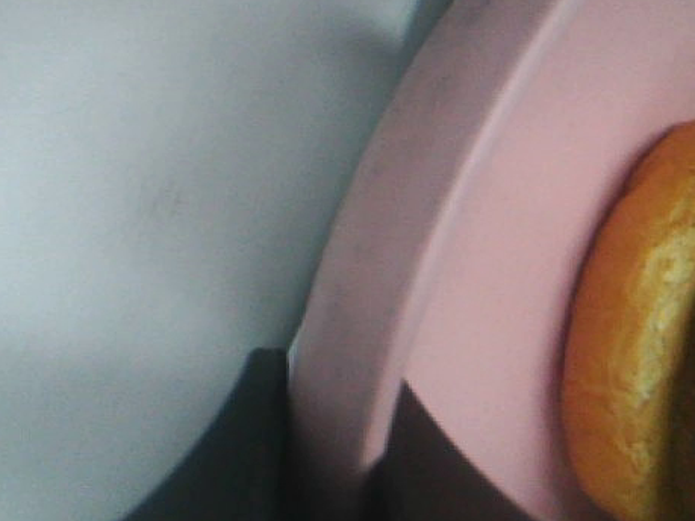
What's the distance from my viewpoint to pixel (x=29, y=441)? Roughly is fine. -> 21 cm
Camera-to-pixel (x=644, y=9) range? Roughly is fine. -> 13 cm
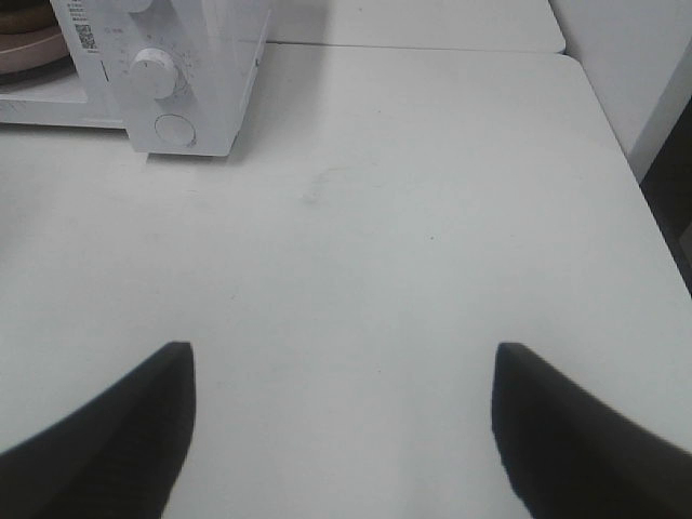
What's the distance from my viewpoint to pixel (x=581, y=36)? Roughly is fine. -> 69 cm
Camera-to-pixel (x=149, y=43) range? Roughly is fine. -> 44 cm
